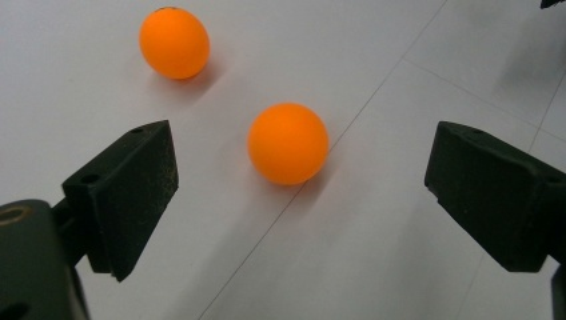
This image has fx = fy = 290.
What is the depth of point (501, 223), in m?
0.07
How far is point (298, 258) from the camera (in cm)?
14.1
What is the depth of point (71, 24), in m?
0.21
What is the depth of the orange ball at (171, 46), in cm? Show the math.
Actual size ≈ 3.7 cm
Endpoints: (151, 66), (198, 20)
Size in pixels = √((198 − 151)² + (66 − 20)²) = 66 px
Depth = focal length × actual size / size in pixels = 290 × 3.7 / 66 = 16.3 cm
